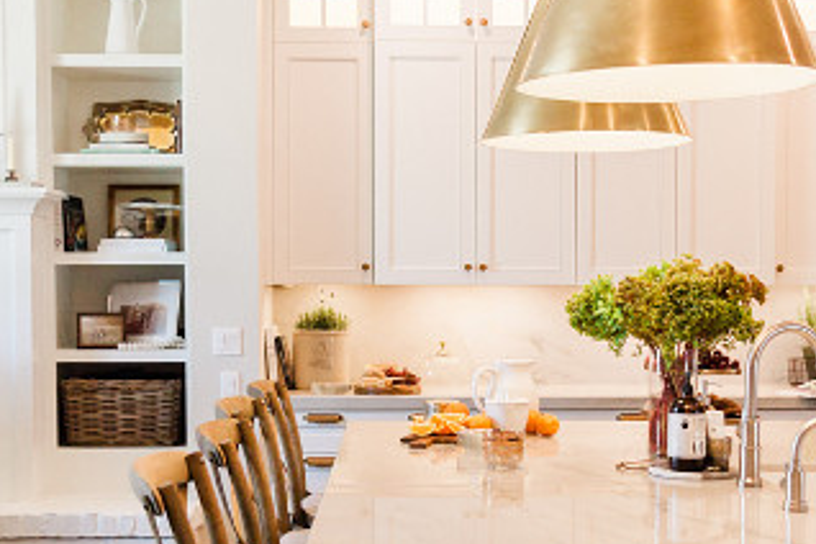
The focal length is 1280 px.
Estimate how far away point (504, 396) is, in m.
3.379
